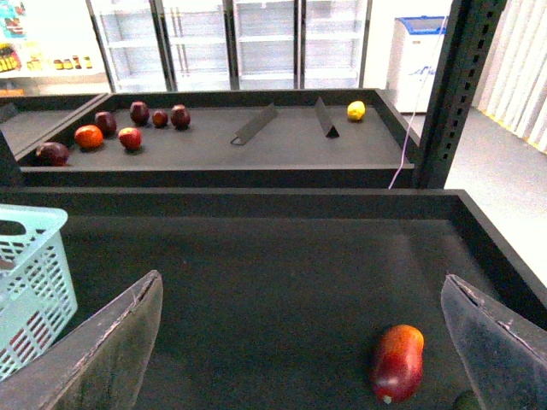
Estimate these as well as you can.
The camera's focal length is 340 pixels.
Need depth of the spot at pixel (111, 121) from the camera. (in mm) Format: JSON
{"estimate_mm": 1266}
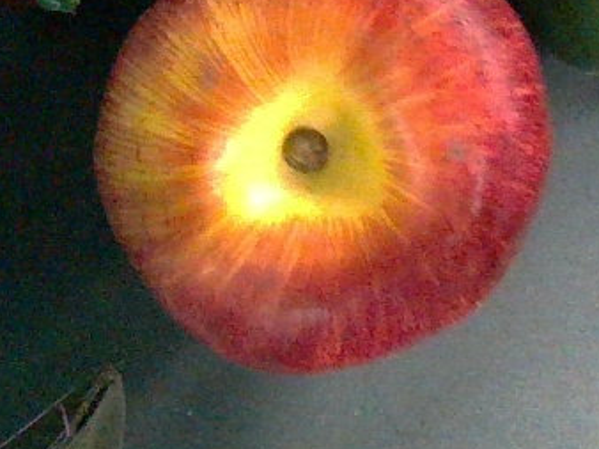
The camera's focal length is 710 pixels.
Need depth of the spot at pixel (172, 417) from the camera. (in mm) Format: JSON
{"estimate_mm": 176}
